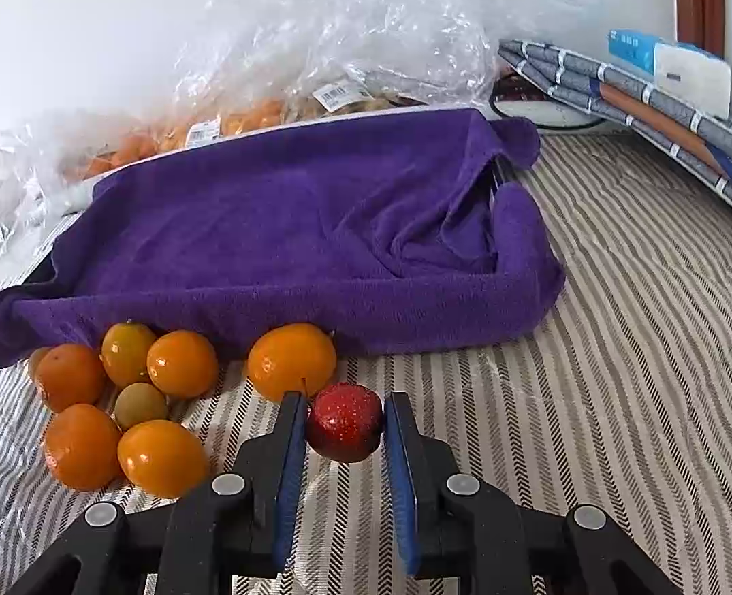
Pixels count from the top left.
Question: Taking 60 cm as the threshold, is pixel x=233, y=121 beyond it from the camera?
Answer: no

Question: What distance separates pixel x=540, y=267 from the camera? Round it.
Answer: Approximately 17 cm.

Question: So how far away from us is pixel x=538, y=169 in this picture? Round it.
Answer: I'd say 28 cm.

